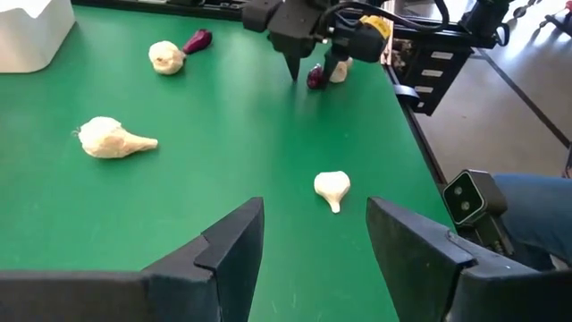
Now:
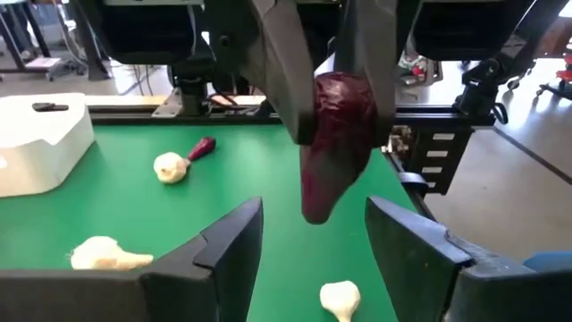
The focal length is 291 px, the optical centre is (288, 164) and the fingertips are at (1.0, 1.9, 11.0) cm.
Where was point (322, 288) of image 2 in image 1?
[317, 176]
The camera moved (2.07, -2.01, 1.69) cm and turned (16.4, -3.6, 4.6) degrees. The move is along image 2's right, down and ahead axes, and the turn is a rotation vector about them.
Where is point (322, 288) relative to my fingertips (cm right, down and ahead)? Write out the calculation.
Same point in image 1: (317, 176)
Lens distortion: small
Corrected for the turn = (317, 176) rotated by (-16.4, 3.6, -4.6) degrees = (342, 260)
Disparity in y = 260 - 288 = -28 px
Pixels from centre = 260 - 164 = 96 px
Depth = (focal length * move down - pixels from centre * move ahead) / disparity = (291 * (-2.01) - 96 * 1.69) / (-28) = (-584.91 - 162.24) / (-28) = -747.15 / (-28) = 26.7 cm
Right of the camera = (x - centre x) * depth / focal length = (322 - 288) * 26.7 / 291 = 3.1 cm
Down from the camera = (y - centre y) * depth / focal length = (288 - 164) * 26.7 / 291 = 11.4 cm
Offset = (right, down, depth) - fingertips = (3.1, 11.4, 26.7) - (1.0, 1.9, 11.0) = (2.1, 9.5, 15.7) cm
Is that point where the fingertips would close? no
